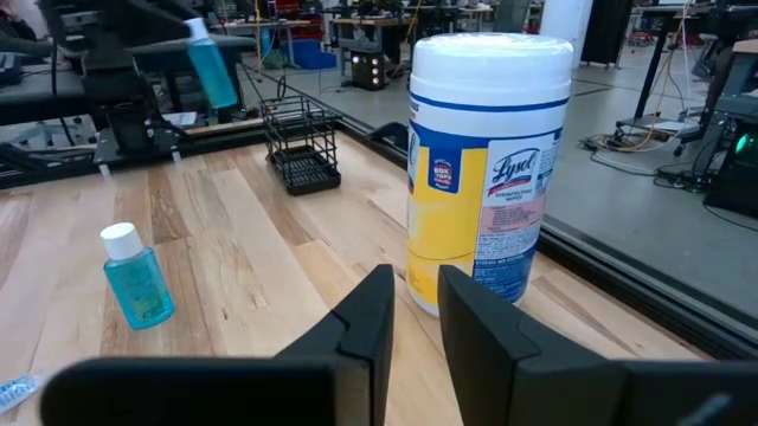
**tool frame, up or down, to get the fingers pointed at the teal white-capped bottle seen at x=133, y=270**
down

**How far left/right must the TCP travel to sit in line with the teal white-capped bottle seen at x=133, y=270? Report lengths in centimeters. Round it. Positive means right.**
-20

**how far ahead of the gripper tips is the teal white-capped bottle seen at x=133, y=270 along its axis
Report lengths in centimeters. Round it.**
16

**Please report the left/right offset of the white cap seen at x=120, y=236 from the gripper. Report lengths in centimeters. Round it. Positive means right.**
-20

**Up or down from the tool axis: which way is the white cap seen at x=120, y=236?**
down

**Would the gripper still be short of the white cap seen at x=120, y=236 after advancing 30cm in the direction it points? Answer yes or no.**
no

